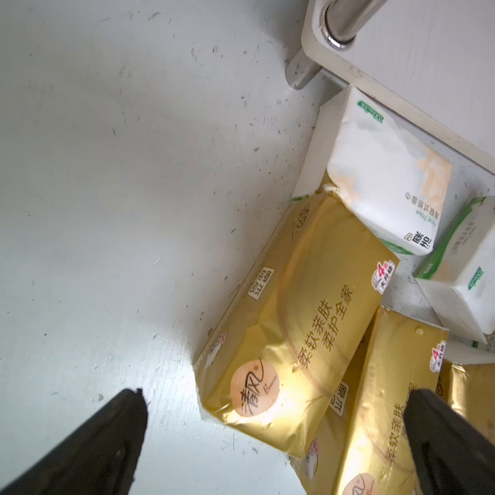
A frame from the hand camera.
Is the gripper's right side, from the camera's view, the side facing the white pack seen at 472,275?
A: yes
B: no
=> A
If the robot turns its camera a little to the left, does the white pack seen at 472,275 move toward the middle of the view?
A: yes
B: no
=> B
